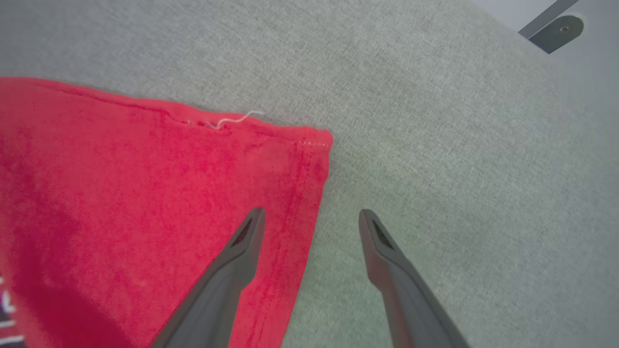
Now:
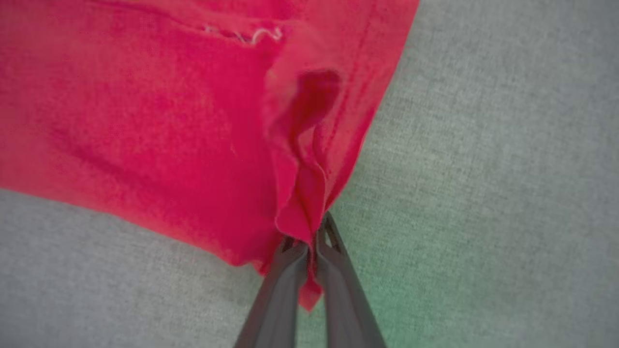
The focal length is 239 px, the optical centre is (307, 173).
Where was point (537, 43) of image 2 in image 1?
[512, 266]
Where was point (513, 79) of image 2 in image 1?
[490, 289]
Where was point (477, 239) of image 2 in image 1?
out of view
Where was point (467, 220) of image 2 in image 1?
out of view
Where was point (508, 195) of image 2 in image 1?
out of view
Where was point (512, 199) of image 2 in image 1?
out of view
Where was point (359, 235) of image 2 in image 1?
out of view
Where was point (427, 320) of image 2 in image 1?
out of view
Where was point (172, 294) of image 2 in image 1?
out of view
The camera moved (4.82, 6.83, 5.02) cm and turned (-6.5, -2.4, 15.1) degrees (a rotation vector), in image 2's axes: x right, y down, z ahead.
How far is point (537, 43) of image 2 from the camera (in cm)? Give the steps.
Same point in image 1: (512, 266)
Lens distortion: too large to triangulate
Depth by eye: about 10.7 cm
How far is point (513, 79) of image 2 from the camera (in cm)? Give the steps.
Same point in image 1: (490, 289)
Lens distortion: too large to triangulate
Depth by eye: about 10.5 cm
